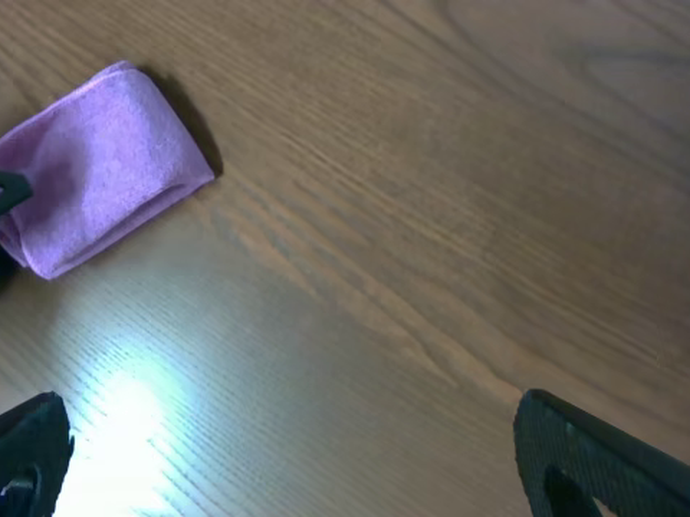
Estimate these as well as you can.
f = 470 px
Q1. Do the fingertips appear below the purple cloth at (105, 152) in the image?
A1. yes

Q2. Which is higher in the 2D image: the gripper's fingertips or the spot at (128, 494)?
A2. the gripper's fingertips

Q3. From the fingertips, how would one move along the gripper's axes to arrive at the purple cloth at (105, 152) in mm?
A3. left 124 mm, up 4 mm, forward 245 mm

